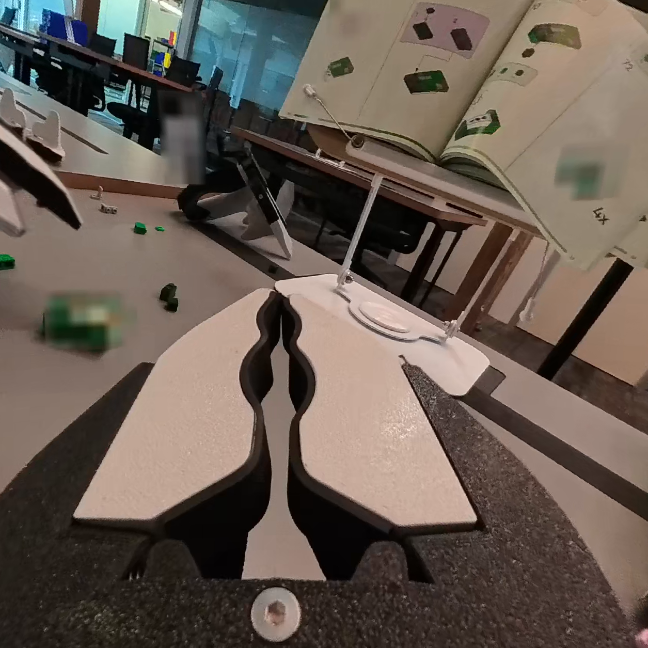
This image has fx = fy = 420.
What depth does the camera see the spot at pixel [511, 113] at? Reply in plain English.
About 0.341 m.
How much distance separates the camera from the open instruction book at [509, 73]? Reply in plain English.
Estimated at 0.355 m.
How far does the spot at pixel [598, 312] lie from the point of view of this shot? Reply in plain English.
The camera is 1.371 m from the spot at pixel [598, 312].
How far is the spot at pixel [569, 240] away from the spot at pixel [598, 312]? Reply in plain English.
The distance is about 1.198 m.
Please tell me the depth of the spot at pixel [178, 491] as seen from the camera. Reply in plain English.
I'd say 0.065 m.
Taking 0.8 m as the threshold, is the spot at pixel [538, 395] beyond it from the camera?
No
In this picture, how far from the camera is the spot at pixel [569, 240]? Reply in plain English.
Close to 0.352 m.
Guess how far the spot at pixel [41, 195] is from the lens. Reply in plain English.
Maybe 0.239 m.
